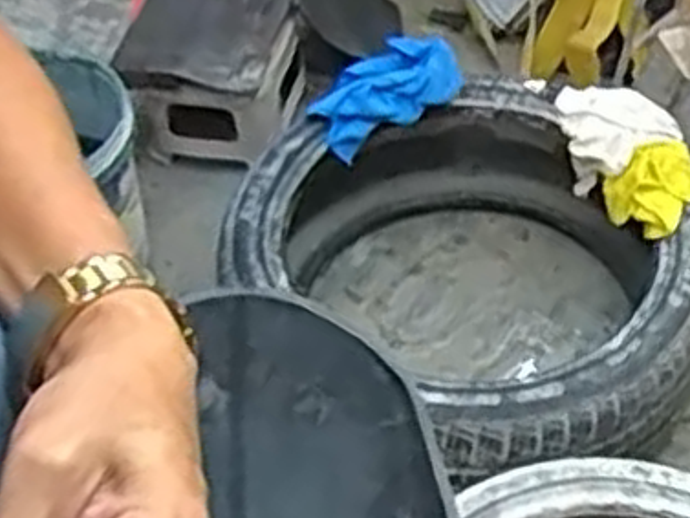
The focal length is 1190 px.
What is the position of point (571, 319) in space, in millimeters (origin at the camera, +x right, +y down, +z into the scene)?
(339, 91, 1758)

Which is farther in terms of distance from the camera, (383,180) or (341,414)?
(383,180)

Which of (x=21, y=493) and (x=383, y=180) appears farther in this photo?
(x=383, y=180)

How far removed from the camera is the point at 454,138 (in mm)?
1899

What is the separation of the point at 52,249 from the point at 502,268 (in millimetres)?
1432

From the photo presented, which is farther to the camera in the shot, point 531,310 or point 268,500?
point 531,310

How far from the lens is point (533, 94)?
1729mm

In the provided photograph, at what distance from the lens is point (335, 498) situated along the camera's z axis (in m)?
0.514

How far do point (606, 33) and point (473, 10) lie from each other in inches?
11.85

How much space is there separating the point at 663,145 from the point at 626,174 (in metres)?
0.068

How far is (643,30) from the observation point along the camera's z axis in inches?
76.75

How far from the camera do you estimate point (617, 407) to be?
1.390 meters

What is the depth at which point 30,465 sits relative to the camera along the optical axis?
0.337 m

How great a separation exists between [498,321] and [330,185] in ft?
1.247

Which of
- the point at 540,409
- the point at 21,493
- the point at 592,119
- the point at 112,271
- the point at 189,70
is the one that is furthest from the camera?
the point at 189,70

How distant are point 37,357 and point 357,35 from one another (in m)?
1.681

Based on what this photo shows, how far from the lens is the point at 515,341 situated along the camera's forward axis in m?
1.735

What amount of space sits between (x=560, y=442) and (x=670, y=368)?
0.175 m

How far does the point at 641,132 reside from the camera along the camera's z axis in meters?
1.628

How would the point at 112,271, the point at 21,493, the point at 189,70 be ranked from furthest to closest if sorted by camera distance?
the point at 189,70
the point at 112,271
the point at 21,493

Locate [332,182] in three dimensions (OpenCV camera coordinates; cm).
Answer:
(-2.0, -12.5, 195.0)

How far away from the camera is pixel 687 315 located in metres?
1.460

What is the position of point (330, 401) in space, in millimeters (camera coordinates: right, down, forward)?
(-6, 61, 515)
